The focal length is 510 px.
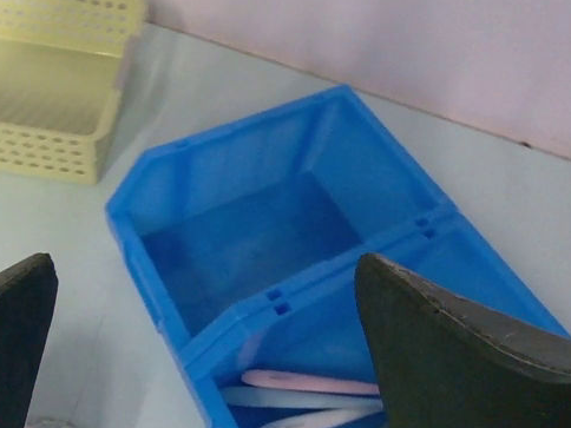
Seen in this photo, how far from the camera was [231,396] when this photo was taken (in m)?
0.398

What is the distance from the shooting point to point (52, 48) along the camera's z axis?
22.13 inches

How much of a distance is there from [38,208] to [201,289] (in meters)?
0.175

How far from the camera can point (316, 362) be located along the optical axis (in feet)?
1.436

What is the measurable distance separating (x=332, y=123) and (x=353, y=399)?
24.2 centimetres

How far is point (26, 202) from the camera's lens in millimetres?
452

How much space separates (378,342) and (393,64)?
545 millimetres

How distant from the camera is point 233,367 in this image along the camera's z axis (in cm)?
39.0

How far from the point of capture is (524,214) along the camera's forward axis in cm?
59.5

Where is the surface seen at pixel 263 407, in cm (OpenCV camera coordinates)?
(-1.8, 15.1, 40.1)

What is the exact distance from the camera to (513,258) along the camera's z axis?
0.560 m

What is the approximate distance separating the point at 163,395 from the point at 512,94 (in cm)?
50.9

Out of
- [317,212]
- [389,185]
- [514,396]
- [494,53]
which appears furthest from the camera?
[494,53]

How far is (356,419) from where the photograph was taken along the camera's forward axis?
1.369 feet

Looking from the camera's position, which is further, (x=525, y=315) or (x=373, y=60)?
(x=373, y=60)

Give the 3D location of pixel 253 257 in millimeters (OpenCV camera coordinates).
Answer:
(-32, 41, 479)

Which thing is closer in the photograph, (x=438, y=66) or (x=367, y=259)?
(x=367, y=259)
